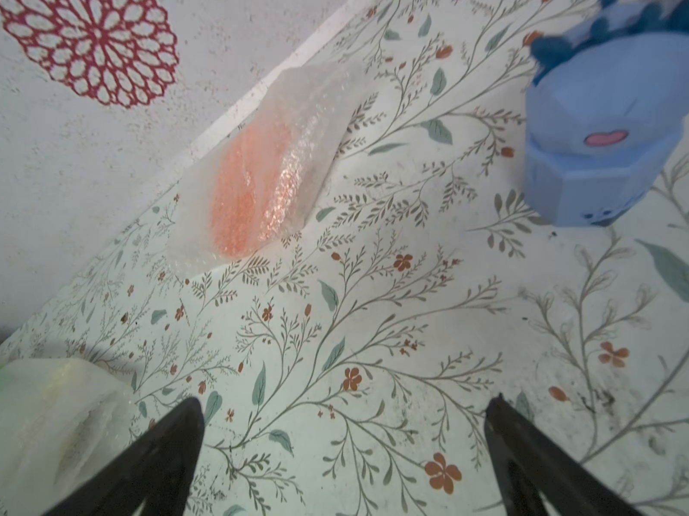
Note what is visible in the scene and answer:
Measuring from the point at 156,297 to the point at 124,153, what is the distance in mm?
244

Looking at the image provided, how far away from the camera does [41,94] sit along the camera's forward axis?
379 millimetres

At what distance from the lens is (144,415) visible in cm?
32.0

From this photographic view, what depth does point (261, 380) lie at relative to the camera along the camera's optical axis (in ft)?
0.846

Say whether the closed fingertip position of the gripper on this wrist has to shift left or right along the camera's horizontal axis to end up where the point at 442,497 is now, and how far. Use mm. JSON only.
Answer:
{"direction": "right", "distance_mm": 55}

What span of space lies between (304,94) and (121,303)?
395 mm

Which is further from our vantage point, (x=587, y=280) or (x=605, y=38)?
(x=587, y=280)

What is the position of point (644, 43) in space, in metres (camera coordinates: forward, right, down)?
(0.101, 0.107, -0.071)

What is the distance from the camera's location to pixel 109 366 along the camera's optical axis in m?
0.389

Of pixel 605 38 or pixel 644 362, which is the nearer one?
pixel 605 38

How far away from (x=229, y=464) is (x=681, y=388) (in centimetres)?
29.6

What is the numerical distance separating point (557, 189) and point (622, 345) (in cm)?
8.2

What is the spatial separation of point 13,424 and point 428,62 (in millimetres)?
676

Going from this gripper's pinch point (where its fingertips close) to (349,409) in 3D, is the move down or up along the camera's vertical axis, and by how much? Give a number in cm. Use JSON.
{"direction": "down", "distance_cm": 5.3}

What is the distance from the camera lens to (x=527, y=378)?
0.165 metres

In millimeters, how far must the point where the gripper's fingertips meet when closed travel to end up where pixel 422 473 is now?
116

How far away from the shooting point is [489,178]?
0.702 ft

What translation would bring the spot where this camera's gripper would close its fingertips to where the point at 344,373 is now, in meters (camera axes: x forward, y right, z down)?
(0.124, 0.000, 0.033)

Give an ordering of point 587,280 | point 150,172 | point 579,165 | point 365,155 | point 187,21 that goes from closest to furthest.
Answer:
point 579,165 < point 587,280 < point 365,155 < point 187,21 < point 150,172

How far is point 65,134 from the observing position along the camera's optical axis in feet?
1.377

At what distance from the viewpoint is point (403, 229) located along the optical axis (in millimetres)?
237

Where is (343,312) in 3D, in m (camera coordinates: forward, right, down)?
(0.239, 0.000, 0.042)

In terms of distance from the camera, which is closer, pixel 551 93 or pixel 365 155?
pixel 551 93

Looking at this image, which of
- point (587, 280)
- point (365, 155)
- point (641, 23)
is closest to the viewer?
point (641, 23)

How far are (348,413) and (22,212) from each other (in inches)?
24.94

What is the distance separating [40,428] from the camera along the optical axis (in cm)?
36.6

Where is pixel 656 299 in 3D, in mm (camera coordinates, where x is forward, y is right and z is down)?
(149, 161, 20)
